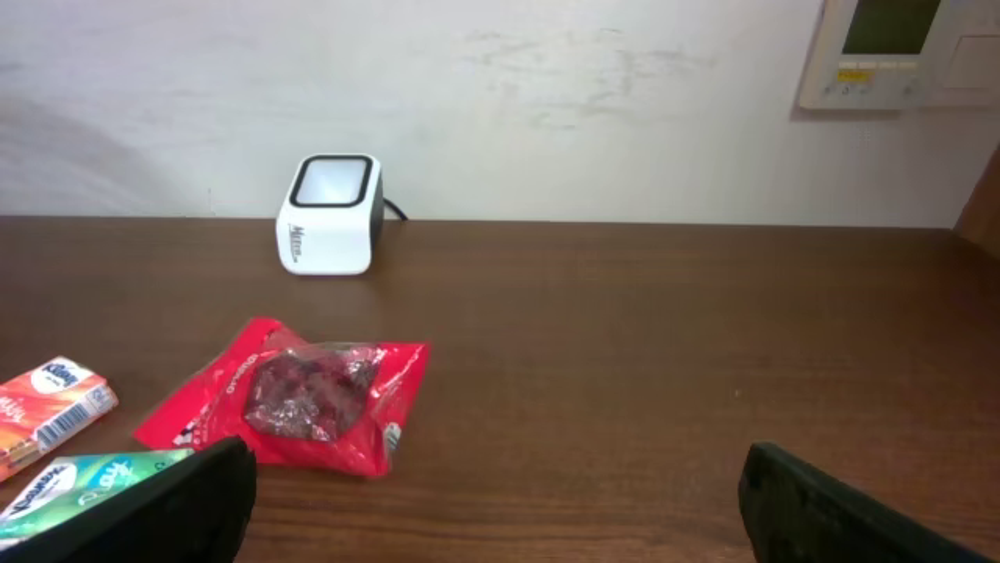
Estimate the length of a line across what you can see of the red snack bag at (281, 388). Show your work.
Physical size ≈ 8.7 cm
Edge pixels: (271, 464), (289, 330)
Size in pixels = √((289 − 271)² + (464 − 330)²) = 135 px
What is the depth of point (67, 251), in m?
0.545
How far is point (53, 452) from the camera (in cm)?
30.6
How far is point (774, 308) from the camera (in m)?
0.458
